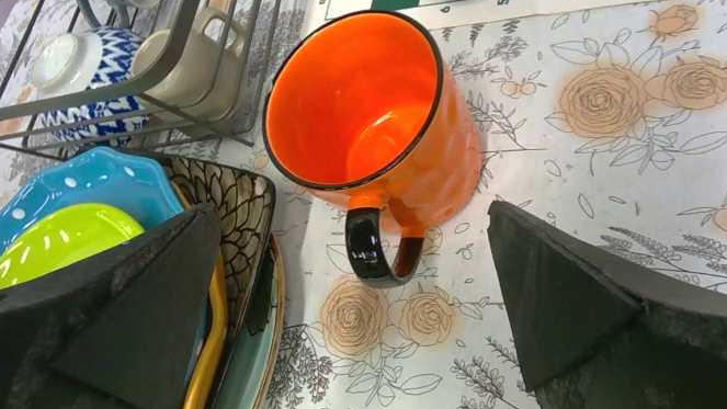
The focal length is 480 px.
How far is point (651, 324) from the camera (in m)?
0.07
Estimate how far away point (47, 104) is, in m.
0.26
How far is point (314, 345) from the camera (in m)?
0.26
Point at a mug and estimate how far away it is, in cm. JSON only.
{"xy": [372, 139], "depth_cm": 28.7}
